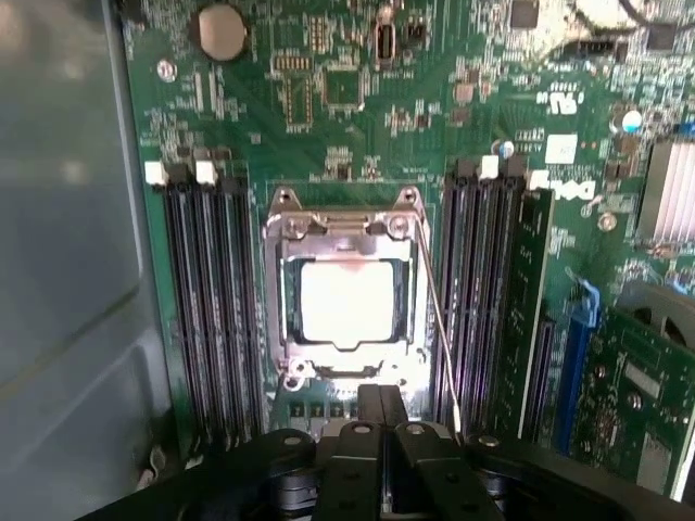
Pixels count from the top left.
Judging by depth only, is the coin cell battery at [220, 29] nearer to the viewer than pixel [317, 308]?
yes
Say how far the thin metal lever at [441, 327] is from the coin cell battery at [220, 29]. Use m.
approximately 0.160 meters
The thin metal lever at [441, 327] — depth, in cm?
approximately 20.4 centimeters
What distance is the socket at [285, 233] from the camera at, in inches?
approximately 7.5 inches
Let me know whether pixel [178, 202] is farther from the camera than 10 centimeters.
yes
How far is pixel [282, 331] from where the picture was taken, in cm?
approximately 20.7 centimeters
